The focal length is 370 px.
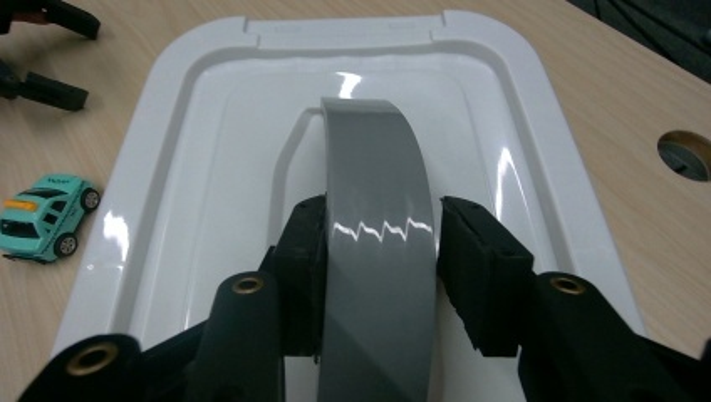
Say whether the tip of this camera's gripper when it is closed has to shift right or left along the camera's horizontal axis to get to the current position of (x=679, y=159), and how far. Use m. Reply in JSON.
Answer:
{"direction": "right", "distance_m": 0.263}

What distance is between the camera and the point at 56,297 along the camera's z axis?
0.801 ft

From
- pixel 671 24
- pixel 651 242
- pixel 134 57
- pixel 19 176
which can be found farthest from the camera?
pixel 671 24

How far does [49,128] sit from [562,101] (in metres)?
0.446

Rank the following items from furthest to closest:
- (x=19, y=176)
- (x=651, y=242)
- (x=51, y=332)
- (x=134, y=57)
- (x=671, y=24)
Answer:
(x=671, y=24), (x=134, y=57), (x=19, y=176), (x=651, y=242), (x=51, y=332)

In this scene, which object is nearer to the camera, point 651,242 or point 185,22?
point 651,242

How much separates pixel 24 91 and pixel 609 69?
1.638 feet

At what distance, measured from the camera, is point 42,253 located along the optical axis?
24.2cm

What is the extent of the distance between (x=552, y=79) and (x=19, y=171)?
459 millimetres

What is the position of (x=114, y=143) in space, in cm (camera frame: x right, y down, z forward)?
(-20.1, -4.8, 30.3)

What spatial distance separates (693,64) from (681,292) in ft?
4.631

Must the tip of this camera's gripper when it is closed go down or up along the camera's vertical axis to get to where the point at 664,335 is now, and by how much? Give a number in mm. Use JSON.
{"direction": "down", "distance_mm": 79}

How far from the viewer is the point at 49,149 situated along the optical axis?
30.2 cm

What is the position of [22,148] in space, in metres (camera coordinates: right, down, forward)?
(-0.279, -0.044, 0.304)

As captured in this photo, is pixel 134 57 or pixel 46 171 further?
pixel 134 57

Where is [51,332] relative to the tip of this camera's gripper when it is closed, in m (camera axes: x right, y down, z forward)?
(-0.205, 0.079, 0.122)

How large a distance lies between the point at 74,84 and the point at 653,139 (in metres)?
0.510

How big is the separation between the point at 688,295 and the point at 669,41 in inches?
57.80

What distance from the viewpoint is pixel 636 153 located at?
290 mm

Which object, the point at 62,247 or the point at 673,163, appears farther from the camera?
the point at 673,163

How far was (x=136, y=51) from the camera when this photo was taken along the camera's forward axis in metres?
0.354

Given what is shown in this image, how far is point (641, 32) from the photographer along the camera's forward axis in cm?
127.0

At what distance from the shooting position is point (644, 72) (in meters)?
0.331

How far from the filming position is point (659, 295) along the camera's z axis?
238 millimetres

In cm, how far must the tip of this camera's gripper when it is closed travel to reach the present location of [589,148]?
26.0

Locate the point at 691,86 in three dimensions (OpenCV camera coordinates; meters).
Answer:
(0.300, -0.102, 0.322)

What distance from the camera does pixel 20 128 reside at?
314 mm
